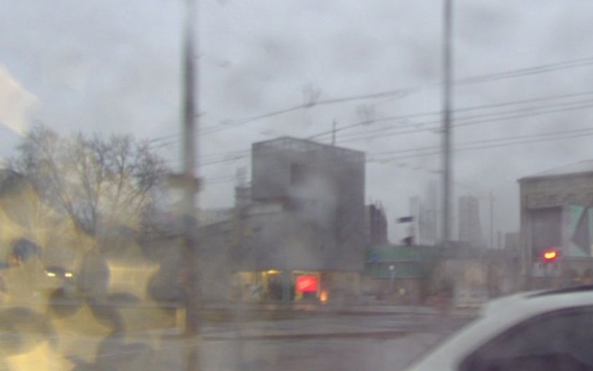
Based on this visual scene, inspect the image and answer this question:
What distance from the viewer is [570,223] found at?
64184 millimetres

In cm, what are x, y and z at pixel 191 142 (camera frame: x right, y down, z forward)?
(-268, -108, 2002)

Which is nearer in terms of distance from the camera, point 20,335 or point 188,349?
point 188,349

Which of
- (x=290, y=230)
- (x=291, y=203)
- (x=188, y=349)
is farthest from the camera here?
(x=291, y=203)

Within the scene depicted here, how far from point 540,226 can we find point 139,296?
4150 centimetres

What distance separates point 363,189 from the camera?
67540 mm

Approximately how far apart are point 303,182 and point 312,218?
3.11 m

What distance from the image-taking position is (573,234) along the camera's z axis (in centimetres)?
5931

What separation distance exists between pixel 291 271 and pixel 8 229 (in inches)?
822

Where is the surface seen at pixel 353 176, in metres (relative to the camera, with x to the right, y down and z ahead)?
(5.34, -0.83, 66.94)

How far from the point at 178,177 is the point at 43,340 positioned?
5925 mm

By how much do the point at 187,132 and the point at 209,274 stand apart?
49.7 meters

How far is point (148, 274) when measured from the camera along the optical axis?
76.6 m

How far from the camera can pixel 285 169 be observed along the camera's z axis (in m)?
61.8

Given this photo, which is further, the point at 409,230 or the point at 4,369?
the point at 409,230

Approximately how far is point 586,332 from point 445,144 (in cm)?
2773

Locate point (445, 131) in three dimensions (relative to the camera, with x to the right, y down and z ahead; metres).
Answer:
(6.11, -2.20, 29.69)

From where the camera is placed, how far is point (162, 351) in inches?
635

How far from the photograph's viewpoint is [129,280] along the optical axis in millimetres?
79267

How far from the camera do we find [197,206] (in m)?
19.9

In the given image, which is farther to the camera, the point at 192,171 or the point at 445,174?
the point at 445,174

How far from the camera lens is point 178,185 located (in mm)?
20078

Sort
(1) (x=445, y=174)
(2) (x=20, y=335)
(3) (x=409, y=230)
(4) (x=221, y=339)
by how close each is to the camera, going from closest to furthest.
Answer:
1. (4) (x=221, y=339)
2. (2) (x=20, y=335)
3. (3) (x=409, y=230)
4. (1) (x=445, y=174)
